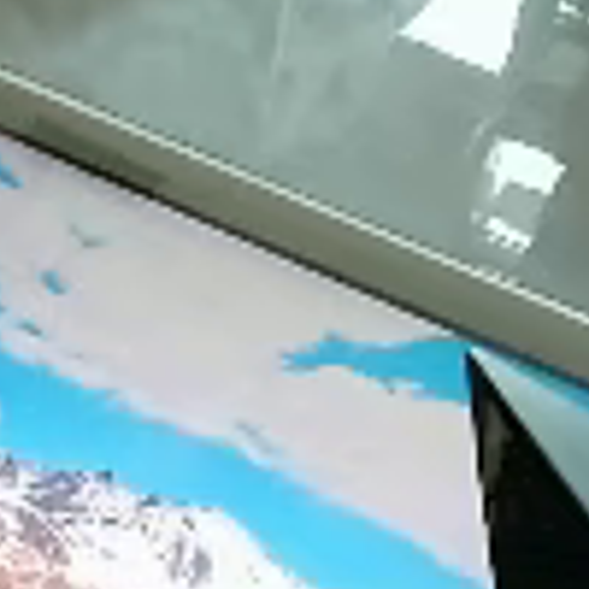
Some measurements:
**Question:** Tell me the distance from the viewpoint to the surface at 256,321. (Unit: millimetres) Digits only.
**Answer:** 1155

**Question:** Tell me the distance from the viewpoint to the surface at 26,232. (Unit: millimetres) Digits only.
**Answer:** 1182

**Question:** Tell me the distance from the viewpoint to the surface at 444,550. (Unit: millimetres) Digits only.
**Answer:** 1019

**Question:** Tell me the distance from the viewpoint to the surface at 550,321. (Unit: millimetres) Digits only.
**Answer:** 1150

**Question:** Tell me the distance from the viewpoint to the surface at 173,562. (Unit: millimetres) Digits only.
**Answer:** 962

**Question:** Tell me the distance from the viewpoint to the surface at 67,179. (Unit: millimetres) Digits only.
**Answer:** 1245

